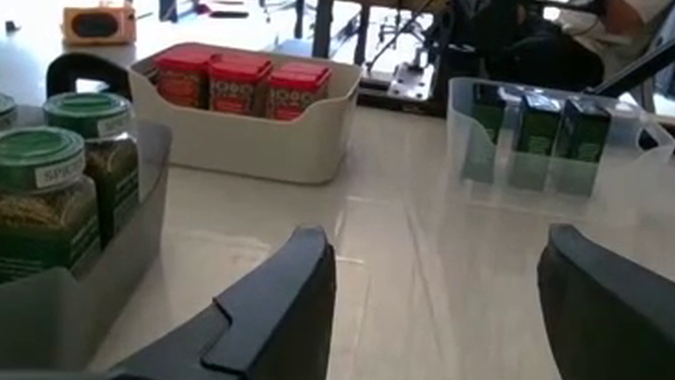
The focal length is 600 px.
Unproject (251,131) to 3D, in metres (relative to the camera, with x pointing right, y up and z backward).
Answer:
(-0.085, 0.059, -0.606)

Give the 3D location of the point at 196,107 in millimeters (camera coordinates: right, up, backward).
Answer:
(-150, 89, -649)

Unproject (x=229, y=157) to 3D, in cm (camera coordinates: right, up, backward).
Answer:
(-11.1, 3.4, -62.9)

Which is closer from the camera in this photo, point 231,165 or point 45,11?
point 231,165

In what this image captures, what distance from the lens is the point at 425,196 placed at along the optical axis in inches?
25.57

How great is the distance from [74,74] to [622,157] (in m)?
0.644

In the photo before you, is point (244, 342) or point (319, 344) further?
point (319, 344)

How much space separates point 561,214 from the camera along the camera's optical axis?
2.068 ft

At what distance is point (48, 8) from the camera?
361.3 centimetres

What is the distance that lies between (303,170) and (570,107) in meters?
0.288

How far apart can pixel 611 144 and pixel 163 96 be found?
0.476 metres

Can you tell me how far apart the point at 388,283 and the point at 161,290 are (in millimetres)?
171

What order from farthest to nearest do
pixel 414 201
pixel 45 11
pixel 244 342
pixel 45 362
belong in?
pixel 45 11 → pixel 414 201 → pixel 45 362 → pixel 244 342

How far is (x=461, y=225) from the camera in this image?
58.8 cm

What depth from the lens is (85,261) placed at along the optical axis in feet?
1.106

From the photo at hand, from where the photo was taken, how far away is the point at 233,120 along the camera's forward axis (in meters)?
0.602

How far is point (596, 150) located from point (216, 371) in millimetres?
602

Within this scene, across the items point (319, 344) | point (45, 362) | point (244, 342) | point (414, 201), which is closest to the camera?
point (244, 342)

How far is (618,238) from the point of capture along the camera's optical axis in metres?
0.583

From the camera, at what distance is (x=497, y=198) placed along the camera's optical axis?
639 mm

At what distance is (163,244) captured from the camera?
505 mm

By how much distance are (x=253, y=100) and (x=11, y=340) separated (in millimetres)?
393

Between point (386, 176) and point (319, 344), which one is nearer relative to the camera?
point (319, 344)
